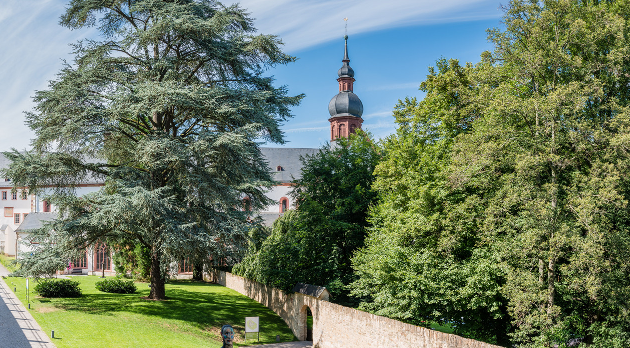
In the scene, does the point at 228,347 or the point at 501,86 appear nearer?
the point at 228,347

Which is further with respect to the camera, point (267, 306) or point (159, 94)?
point (267, 306)

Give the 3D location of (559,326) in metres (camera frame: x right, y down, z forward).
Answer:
(7.64, 4.77, 17.52)

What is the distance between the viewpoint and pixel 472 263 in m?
19.5

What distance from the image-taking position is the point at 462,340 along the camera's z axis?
1621cm

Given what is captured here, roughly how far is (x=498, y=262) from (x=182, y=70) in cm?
1696

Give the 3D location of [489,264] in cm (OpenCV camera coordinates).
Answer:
(589, 306, 1891)

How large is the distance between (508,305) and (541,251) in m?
2.15

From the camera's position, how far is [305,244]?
1068 inches

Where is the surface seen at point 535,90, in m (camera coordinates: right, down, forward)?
(7.56, -2.87, 19.24)

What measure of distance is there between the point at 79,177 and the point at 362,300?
1396 centimetres

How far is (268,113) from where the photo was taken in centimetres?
2531

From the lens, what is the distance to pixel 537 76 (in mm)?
18945

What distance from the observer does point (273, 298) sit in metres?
29.0

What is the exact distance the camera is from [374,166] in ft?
95.7

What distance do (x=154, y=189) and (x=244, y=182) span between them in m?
3.99

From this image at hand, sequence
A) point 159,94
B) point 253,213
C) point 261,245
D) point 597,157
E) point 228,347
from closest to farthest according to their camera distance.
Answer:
point 228,347 → point 597,157 → point 159,94 → point 253,213 → point 261,245

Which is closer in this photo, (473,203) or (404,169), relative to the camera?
(473,203)

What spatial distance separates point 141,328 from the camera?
71.5 ft

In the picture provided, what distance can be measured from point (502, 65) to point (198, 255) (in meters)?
14.3

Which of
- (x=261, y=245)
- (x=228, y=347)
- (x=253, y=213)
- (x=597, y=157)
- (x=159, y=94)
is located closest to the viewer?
(x=228, y=347)

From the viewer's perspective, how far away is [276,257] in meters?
28.2

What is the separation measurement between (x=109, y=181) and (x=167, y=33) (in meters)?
7.07
